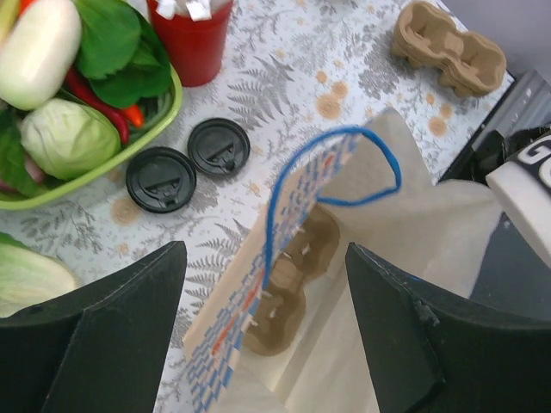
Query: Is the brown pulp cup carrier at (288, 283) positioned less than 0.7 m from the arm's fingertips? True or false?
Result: True.
